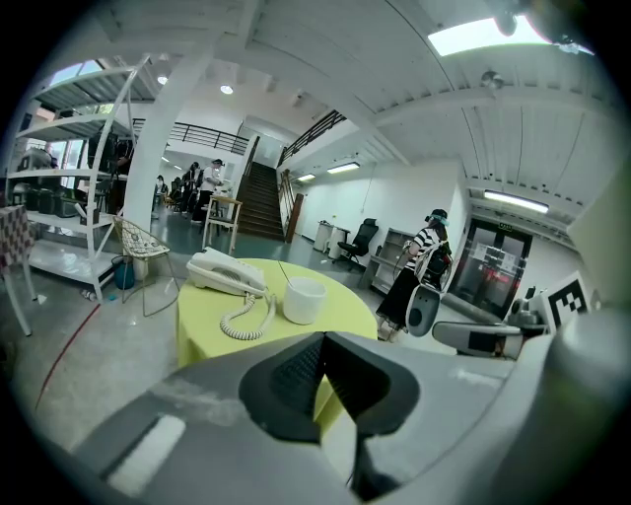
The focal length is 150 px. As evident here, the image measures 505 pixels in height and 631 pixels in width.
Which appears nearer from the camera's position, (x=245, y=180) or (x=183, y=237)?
(x=183, y=237)

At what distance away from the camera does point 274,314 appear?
13.03 inches

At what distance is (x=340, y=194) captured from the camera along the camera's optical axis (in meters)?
3.854

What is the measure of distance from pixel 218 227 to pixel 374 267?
303.8cm

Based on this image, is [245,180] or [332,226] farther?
[332,226]

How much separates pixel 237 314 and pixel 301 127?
797.8 cm

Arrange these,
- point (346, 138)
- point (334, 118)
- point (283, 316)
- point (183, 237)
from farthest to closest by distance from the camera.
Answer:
point (334, 118), point (346, 138), point (183, 237), point (283, 316)

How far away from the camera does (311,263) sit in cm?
250.2

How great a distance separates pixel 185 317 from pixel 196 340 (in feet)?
0.211

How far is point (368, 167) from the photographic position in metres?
3.155

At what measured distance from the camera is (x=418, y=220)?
2.222 m

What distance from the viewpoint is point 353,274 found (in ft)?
8.670

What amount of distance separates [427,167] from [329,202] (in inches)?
103.90

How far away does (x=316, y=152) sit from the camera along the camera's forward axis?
9.953ft

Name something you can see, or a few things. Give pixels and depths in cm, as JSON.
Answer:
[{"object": "cup", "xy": [304, 300], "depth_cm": 30.3}]

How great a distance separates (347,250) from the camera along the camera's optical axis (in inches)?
111.72

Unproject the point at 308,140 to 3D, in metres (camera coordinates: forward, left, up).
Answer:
(3.754, 0.310, 3.412)

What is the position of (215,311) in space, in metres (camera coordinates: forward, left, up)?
(0.269, 0.219, -0.118)
